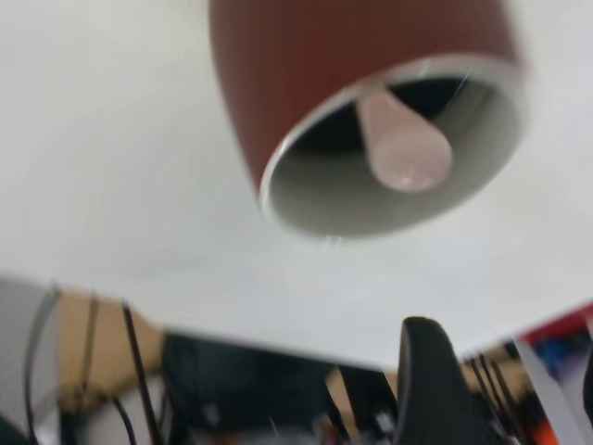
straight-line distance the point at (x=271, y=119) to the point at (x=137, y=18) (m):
0.110
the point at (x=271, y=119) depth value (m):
0.153
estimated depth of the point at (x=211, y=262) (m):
0.367
